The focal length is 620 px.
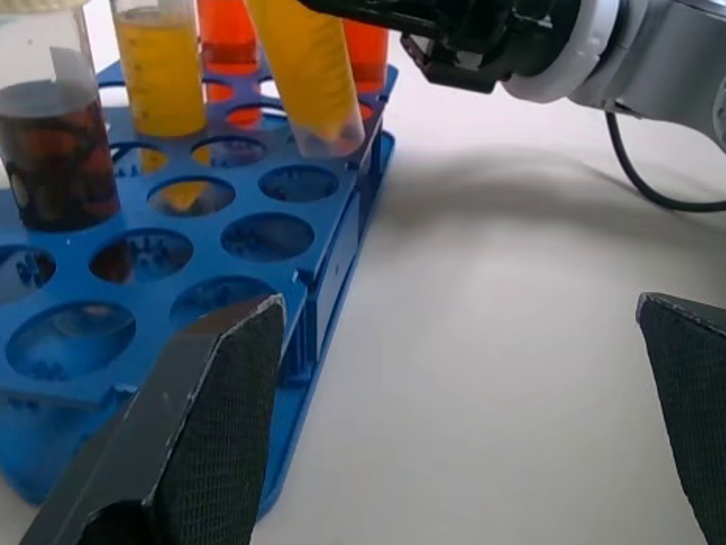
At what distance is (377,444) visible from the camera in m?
0.19

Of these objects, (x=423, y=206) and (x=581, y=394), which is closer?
(x=581, y=394)

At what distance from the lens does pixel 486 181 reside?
321mm

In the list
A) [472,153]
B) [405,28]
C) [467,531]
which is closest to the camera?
[467,531]

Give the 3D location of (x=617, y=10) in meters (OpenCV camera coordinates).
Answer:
(0.099, -0.102, 0.229)

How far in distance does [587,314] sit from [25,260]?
20.0 centimetres

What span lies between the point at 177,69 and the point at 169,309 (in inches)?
4.62

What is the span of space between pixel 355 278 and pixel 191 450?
7.31 inches

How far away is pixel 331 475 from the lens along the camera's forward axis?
0.18 m

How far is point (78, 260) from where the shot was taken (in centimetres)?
18.4

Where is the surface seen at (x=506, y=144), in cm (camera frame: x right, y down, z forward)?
(8.5, -7.6, 35.8)

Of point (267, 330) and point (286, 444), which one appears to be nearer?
point (267, 330)

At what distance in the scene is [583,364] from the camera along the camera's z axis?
215 mm

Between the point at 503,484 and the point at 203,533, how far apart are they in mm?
126

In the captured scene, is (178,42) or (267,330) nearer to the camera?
(267,330)

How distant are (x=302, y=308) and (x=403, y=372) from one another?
0.05 m

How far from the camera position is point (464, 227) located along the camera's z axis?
285mm

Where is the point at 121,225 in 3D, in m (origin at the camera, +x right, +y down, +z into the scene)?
(-0.076, -0.015, 0.200)

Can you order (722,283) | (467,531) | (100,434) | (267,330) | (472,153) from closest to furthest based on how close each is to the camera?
(100,434), (267,330), (467,531), (722,283), (472,153)

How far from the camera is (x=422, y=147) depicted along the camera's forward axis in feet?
1.14

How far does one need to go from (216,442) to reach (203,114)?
0.694ft

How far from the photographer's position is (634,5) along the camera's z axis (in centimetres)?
22.6

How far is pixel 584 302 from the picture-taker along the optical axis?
9.61 inches
